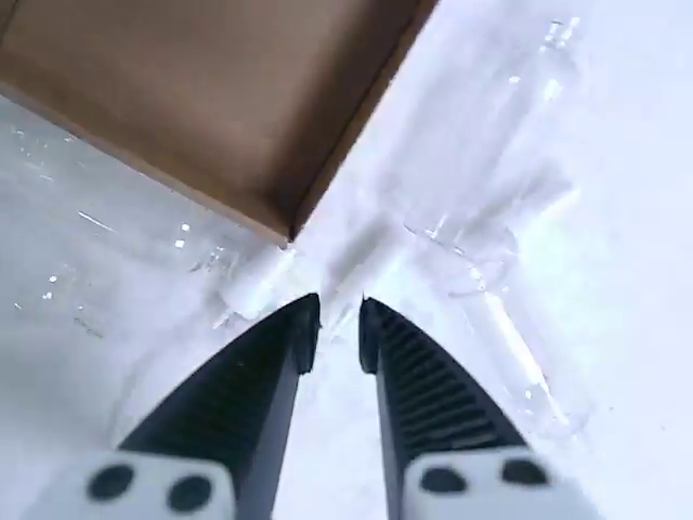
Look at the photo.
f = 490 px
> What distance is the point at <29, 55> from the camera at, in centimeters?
21.9 cm.
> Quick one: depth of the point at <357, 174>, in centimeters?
24.5 cm.
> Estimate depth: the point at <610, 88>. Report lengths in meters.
0.247 m.
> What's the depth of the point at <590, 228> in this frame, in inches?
10.2 in.
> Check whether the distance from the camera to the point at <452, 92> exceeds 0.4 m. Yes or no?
No.
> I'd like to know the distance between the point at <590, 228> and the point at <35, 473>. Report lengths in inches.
12.8 in.
